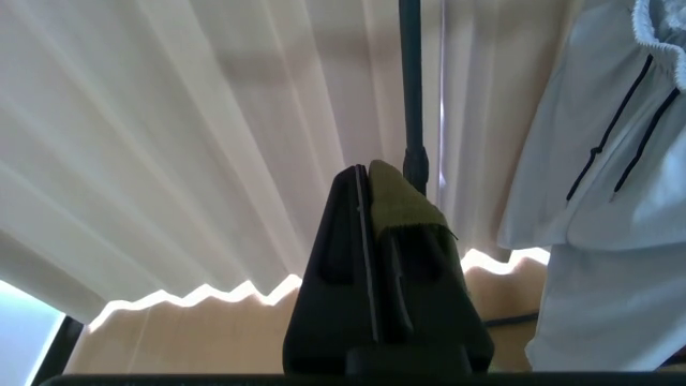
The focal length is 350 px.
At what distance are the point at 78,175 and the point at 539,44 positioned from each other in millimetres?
1004

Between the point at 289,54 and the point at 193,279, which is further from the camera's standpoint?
the point at 193,279

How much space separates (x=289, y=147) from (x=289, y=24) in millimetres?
268

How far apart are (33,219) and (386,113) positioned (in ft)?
3.17

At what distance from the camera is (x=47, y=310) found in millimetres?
1201

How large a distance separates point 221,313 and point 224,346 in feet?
0.40

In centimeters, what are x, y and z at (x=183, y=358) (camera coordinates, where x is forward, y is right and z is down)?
(117.4, -52.8, 56.3)

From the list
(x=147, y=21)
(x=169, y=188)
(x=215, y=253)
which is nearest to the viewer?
(x=147, y=21)

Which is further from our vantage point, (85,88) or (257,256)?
(257,256)

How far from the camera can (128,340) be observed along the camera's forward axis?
1249 mm

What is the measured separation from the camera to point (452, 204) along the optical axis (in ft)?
2.98

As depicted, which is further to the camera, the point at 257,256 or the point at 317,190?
the point at 257,256

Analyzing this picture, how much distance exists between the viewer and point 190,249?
41.37 inches

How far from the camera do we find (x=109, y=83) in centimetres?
62.7

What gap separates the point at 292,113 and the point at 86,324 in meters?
1.24

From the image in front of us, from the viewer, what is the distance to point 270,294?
4.128ft

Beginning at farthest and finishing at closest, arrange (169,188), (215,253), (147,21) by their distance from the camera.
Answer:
(215,253) → (169,188) → (147,21)

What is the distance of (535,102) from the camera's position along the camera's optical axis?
2.316 feet

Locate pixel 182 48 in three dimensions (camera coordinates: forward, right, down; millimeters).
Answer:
(588, -265, -244)

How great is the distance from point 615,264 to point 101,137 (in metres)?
0.96

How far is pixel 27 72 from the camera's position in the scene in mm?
615

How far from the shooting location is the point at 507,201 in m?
0.87

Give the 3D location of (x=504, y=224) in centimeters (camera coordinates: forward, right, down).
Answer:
(92.7, 44.0, 8.5)
